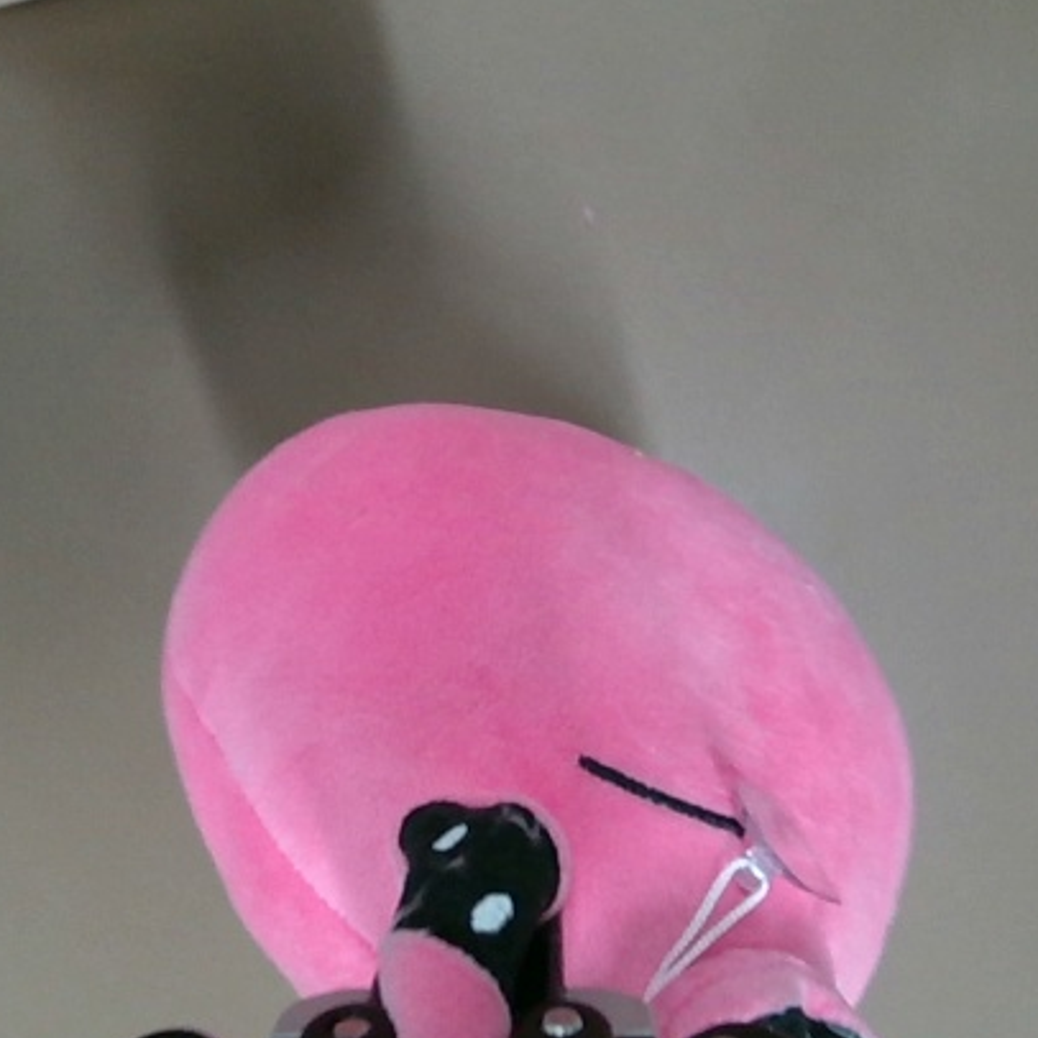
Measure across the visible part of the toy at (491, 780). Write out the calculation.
Actual size ≈ 12.9 cm
Edges: (215, 861), (876, 670)
Size in pixels = √((876 - 215)² + (861 - 670)²) = 688 px
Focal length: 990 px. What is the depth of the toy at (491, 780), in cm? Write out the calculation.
Depth = focal length · actual size / size in pixels = 990 · 12.9 / 688 = 18.6 cm
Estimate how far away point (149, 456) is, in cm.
45.3
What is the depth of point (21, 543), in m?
0.461
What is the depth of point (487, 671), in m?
0.169
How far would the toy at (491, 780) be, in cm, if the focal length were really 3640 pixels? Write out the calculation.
Depth = focal length · actual size / size in pixels = 3640 · 12.9 / 688 = 68.2 cm
